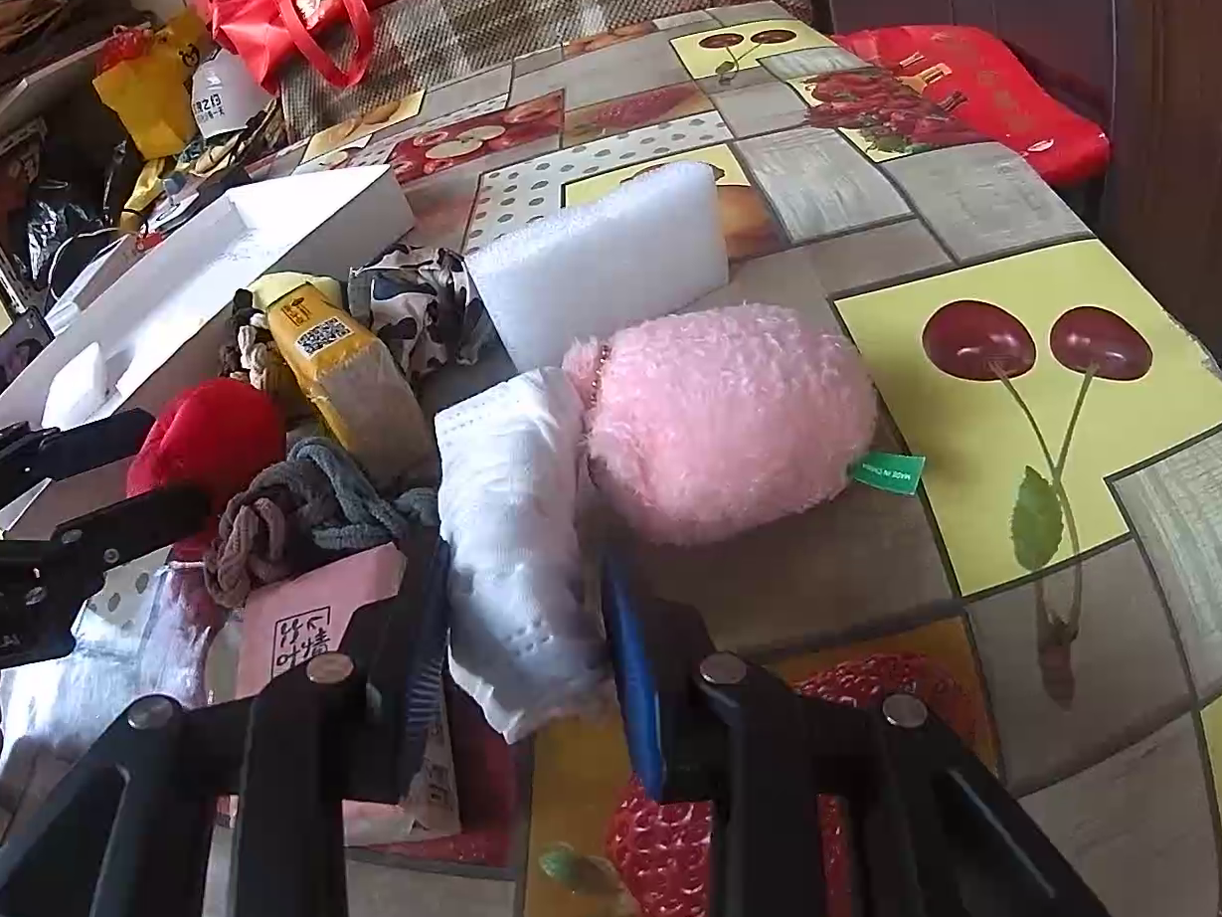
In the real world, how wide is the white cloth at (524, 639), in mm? Around 23 millimetres across.
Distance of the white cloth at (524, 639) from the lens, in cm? Around 9.3 centimetres.
